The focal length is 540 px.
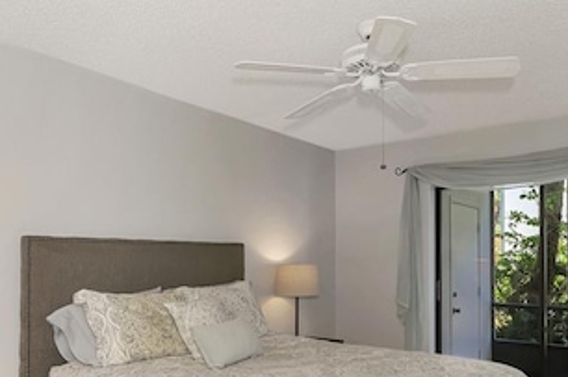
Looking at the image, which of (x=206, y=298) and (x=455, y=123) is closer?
(x=206, y=298)

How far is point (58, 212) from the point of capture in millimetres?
3037

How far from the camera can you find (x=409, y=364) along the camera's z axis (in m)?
2.59

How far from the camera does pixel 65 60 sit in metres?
3.15

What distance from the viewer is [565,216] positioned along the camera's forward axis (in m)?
4.34

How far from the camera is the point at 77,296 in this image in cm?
283

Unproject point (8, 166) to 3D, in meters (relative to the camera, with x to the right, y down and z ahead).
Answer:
(-1.42, -0.10, 2.85)

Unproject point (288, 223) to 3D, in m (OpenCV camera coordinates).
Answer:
(0.04, 0.33, 4.71)

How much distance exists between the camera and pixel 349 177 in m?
5.27

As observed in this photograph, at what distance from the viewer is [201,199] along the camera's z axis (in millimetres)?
3913

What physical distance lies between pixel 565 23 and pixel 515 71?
1.84 feet

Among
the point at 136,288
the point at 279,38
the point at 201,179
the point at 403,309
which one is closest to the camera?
the point at 279,38

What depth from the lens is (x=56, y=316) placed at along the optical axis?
2.78 m

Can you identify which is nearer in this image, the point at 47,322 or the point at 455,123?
the point at 47,322

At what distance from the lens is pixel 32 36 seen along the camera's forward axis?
112 inches

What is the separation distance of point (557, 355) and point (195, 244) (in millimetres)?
3150

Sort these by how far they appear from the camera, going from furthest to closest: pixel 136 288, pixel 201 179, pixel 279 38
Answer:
pixel 201 179 > pixel 136 288 > pixel 279 38

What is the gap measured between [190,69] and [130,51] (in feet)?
1.20

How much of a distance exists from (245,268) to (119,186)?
4.17 feet

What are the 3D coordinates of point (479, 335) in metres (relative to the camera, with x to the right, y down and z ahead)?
(1.80, 1.36, 4.79)

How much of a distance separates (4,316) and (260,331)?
1.48m

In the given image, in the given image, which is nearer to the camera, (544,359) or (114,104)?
(114,104)

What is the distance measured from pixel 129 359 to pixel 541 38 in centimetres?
260
